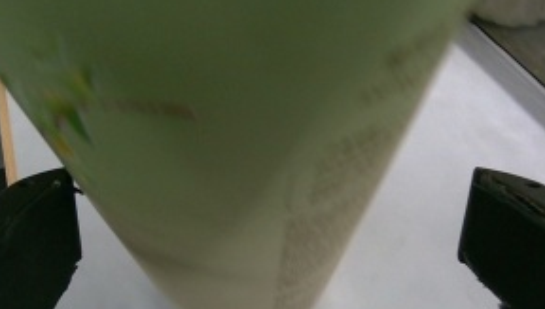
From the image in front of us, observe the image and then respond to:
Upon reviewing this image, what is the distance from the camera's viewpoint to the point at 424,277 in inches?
7.74

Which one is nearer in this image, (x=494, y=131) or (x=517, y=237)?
(x=517, y=237)

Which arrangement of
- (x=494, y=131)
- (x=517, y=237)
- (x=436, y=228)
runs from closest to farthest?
1. (x=517, y=237)
2. (x=436, y=228)
3. (x=494, y=131)

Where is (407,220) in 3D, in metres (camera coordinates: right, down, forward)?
(0.067, 0.033, 0.212)

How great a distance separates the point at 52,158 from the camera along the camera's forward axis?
0.755 feet

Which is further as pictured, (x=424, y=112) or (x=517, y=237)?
(x=424, y=112)

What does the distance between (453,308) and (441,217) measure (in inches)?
1.75

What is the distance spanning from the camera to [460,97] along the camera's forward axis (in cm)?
25.8

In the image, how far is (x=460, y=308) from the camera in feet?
0.622

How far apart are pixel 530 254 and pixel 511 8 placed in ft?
0.763

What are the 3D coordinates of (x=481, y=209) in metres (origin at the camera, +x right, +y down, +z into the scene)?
(0.042, 0.011, 0.087)

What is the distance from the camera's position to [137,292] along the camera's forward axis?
18.7 cm

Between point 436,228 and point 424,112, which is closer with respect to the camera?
point 436,228

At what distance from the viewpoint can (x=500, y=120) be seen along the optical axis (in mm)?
248

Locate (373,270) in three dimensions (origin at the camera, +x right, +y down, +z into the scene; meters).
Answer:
(0.047, 0.054, 0.198)

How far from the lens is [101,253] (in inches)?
7.78

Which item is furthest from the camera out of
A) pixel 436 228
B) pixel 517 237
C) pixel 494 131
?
pixel 494 131

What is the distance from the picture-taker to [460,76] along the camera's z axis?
0.877 feet

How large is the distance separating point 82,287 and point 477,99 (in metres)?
0.243

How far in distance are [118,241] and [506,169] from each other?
0.207 meters

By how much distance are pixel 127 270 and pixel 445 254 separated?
0.152 meters

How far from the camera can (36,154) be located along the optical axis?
0.755ft

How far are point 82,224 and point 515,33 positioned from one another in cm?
27.5
